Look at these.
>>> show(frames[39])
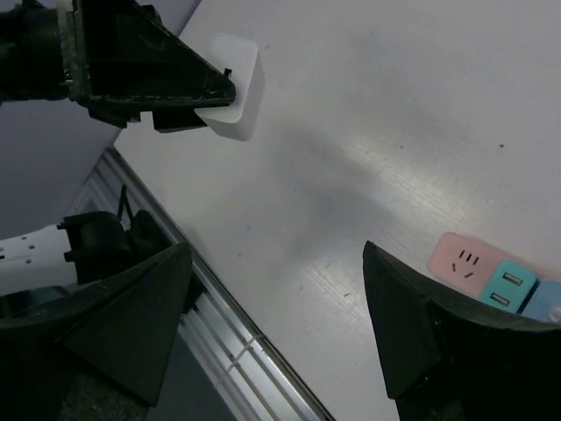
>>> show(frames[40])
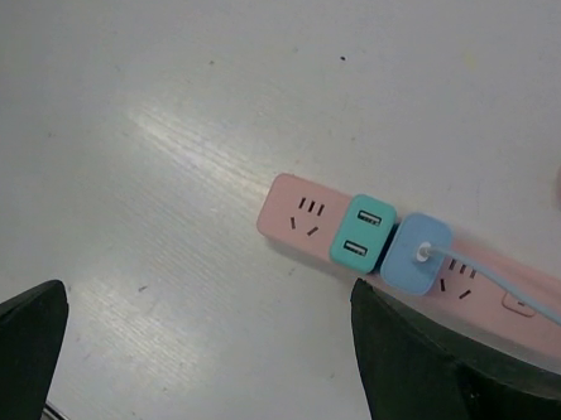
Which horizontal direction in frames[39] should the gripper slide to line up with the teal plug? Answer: Right
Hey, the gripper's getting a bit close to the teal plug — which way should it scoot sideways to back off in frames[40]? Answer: Left
